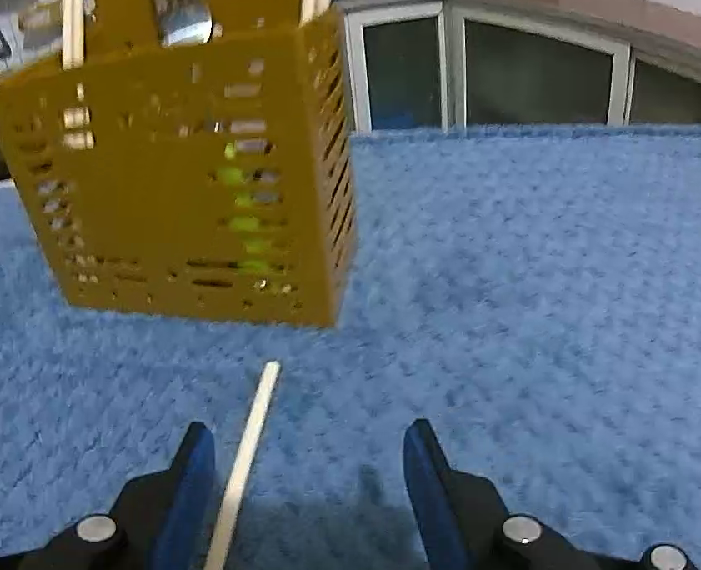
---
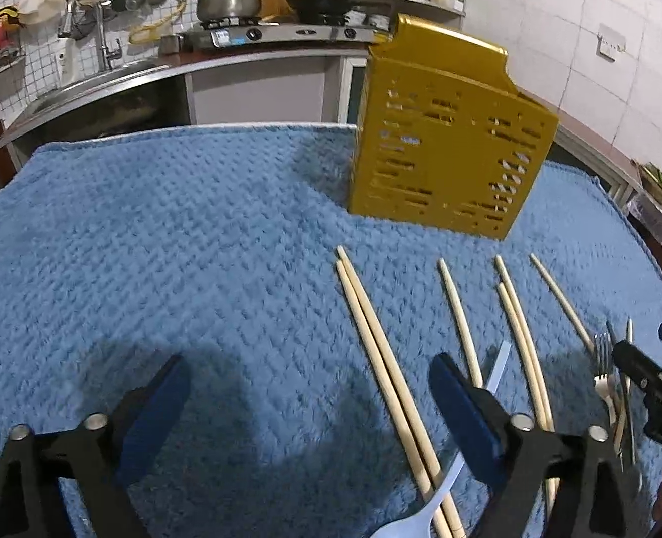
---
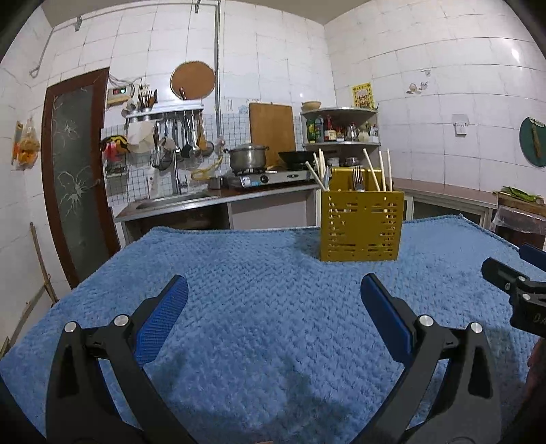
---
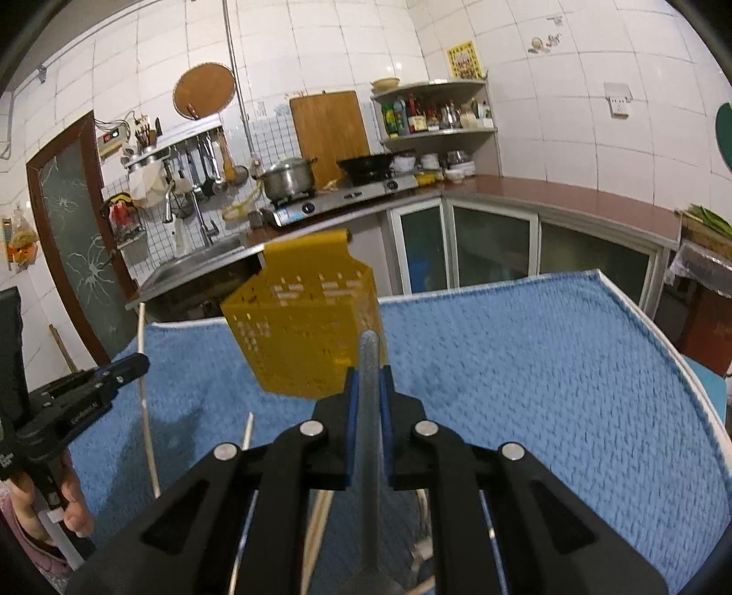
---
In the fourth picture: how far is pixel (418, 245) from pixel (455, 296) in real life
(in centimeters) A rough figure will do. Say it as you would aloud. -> Ninety-seven centimetres
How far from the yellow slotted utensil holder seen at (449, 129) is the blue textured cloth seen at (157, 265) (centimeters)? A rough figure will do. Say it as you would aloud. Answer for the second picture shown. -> Twenty-three centimetres
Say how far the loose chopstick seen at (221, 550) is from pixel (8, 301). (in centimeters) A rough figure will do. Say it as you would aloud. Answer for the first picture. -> Twenty-one centimetres
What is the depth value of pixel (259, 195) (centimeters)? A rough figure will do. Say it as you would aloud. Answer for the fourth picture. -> One hundred forty-three centimetres
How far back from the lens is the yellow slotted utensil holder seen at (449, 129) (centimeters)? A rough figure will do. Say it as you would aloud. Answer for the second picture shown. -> Nineteen centimetres
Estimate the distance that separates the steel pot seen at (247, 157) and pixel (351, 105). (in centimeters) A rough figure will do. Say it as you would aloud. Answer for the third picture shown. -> One hundred forty centimetres
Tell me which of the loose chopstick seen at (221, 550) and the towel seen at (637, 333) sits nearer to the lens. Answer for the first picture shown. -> The loose chopstick
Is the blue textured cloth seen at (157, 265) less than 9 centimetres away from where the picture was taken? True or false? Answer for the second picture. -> False
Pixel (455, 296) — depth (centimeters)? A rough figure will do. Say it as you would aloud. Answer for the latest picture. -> Forty-four centimetres
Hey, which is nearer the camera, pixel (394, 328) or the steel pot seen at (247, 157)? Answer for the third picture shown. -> Pixel (394, 328)
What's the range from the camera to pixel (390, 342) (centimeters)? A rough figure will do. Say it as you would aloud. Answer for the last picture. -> Thirty-eight centimetres
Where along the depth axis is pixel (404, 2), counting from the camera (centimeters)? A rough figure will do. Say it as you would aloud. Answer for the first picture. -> One hundred fourteen centimetres
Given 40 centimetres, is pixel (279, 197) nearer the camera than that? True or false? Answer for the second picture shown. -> True
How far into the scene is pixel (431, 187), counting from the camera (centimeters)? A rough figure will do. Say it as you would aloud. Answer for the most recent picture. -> One hundred thirty-six centimetres
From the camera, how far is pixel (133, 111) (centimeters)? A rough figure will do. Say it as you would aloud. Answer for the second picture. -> Seventy-three centimetres
